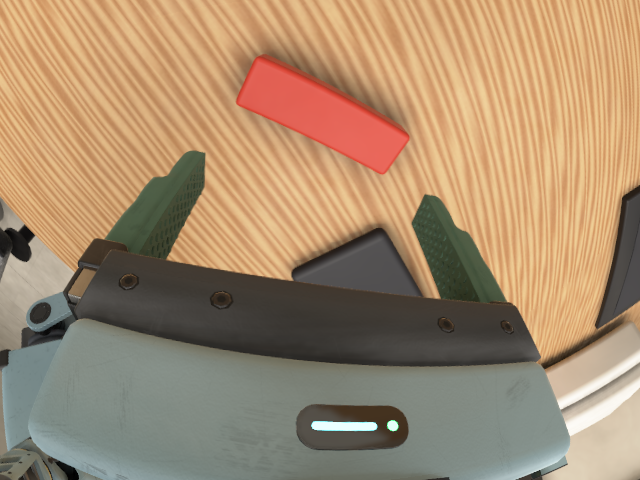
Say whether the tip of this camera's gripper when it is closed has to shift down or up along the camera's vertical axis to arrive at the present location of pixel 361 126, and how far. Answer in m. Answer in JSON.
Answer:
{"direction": "up", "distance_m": 0.077}

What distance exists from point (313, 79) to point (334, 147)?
0.066 m

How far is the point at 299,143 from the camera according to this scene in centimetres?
31.0

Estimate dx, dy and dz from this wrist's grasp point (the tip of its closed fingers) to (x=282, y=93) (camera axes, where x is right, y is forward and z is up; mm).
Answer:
(-30, 94, 100)

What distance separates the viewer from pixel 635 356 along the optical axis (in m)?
0.497

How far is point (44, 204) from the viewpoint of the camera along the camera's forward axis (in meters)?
0.337

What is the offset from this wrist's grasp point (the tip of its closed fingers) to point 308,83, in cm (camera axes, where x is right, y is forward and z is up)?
(-0.8, 8.9, 10.7)

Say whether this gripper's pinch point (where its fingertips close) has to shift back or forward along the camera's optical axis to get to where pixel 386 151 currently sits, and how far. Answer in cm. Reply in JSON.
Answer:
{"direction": "forward", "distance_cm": 13.0}

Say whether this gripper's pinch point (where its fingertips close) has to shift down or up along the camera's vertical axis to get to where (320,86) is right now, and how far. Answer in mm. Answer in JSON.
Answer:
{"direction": "up", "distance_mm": 106}

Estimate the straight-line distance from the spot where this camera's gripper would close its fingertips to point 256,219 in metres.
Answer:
0.231

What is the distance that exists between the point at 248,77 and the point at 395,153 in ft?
0.498

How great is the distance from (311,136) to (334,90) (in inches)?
1.86

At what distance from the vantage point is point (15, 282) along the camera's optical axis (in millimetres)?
1540

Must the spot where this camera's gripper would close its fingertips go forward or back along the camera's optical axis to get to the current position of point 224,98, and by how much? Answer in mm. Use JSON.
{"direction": "forward", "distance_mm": 125}

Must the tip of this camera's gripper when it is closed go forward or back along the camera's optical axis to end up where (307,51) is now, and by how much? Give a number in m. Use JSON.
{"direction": "forward", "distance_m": 0.100}

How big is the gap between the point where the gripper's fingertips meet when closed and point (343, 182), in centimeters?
19.5

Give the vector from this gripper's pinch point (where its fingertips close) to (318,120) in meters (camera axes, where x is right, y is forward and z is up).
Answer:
(0.001, 0.110, 0.080)

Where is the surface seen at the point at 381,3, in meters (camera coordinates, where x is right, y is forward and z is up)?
(0.056, 0.220, 0.215)

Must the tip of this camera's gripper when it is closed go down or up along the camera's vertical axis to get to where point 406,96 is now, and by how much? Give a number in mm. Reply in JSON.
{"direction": "up", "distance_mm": 118}

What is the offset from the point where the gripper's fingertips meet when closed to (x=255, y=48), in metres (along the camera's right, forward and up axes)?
(-0.058, 0.096, 0.153)
